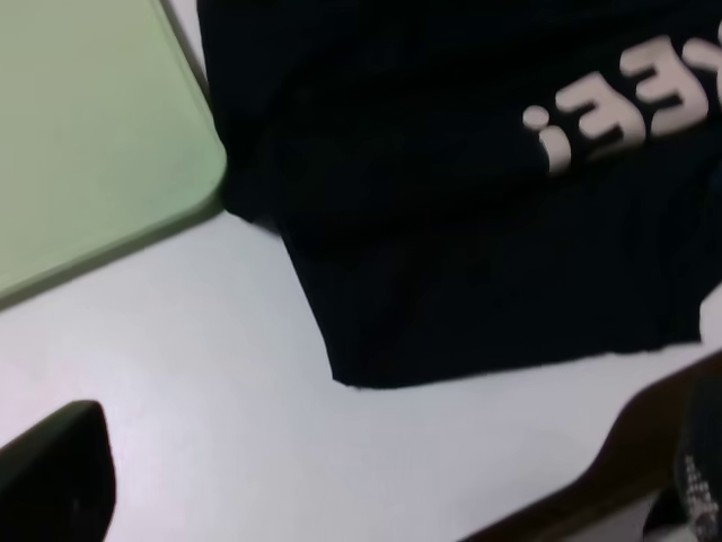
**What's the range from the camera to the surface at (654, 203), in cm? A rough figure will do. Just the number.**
36

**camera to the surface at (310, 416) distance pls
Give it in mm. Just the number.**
338

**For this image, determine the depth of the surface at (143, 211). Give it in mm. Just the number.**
371

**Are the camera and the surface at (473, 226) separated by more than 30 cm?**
yes

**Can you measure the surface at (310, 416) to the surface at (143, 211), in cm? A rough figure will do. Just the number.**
14

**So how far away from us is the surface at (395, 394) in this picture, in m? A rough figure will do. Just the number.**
0.34

